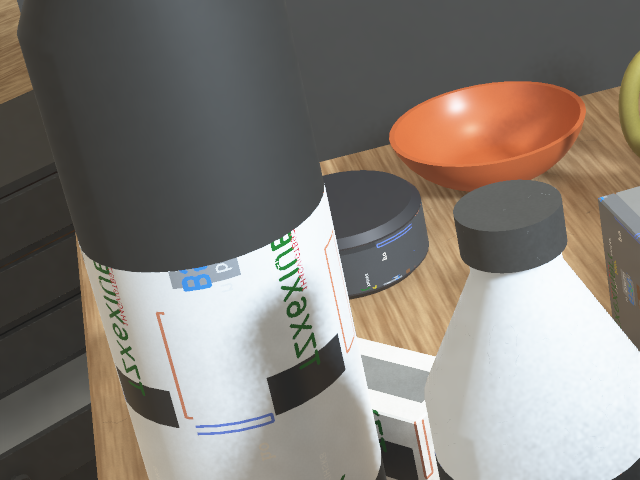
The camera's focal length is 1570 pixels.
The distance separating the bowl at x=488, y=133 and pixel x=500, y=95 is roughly 1 inch.
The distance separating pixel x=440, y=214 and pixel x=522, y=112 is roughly 4 inches.
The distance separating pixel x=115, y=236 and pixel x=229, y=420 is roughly 3 inches.
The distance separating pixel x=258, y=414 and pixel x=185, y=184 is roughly 4 inches.
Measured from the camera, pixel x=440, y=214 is 33 inches away.
